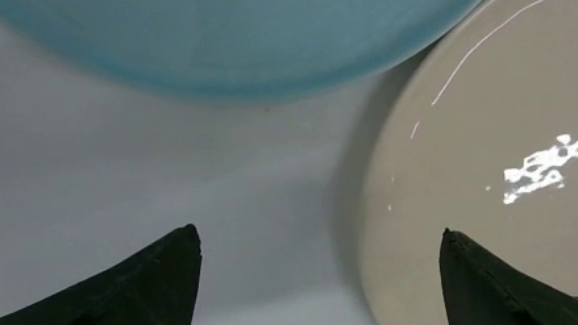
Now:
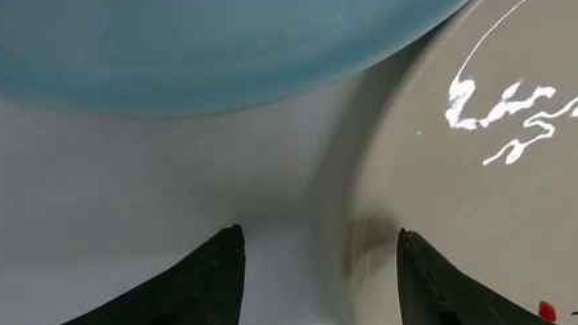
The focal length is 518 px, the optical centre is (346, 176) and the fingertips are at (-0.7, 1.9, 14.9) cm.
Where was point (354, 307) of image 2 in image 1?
[366, 274]
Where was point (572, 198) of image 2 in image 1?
[551, 191]
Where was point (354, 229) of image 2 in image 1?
[366, 205]
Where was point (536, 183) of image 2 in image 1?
[518, 177]
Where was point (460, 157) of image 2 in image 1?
[451, 150]
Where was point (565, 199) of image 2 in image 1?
[545, 192]
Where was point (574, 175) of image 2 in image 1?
[551, 172]
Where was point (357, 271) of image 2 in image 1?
[368, 243]
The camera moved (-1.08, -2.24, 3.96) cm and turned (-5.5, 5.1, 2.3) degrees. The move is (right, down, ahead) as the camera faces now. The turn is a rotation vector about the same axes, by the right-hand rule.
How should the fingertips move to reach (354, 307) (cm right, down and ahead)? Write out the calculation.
In image 1: (366, 274)
Lens distortion: small
With the camera's turn undone = (366, 274) rotated by (5.5, -5.1, -2.3) degrees = (323, 223)
Disparity in y = 223 − 307 = -84 px
Pixels from centre = 223 − 176 = 47 px
Depth = (focal length × move down − pixels from centre × move ahead) / disparity = (518 × (-2.24) − 47 × 3.96) / (-84) = (-1160.32 − 186.12) / (-84) = -1346.44 / (-84) = 16.0 cm
Right of the camera = (x − centre x) × depth / focal length = (354 − 346) × 16.0 / 518 = 0.2 cm
Down from the camera = (y − centre y) × depth / focal length = (307 − 176) × 16.0 / 518 = 4.0 cm
Offset = (right, down, depth) − fingertips = (0.2, 4.0, 16.0) − (-0.7, 1.9, 14.9) = (0.9, 2.1, 1.1) cm
Is that point where the fingertips would close? no
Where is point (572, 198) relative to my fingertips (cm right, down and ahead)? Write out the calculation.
In image 1: (551, 191)
Lens distortion: small
With the camera's turn undone = (551, 191) rotated by (5.5, -5.1, -2.3) degrees = (499, 134)
Disparity in x = 499 − 572 = -73 px
Pixels from centre = 499 − 346 = 153 px
Depth = (focal length × move right − pixels from centre × move ahead) / disparity = (518 × (-1.08) − 153 × 3.96) / (-73) = (-559.44 − 605.88) / (-73) = -1165.32 / (-73) = 16.0 cm
Right of the camera = (x − centre x) × depth / focal length = (572 − 346) × 16.0 / 518 = 7.0 cm
Down from the camera = (y − centre y) × depth / focal length = (198 − 176) × 16.0 / 518 = 0.7 cm
Offset = (right, down, depth) − fingertips = (7.0, 0.7, 16.0) − (-0.7, 1.9, 14.9) = (7.7, -1.2, 1.1) cm
Is that point where the fingertips would close? no
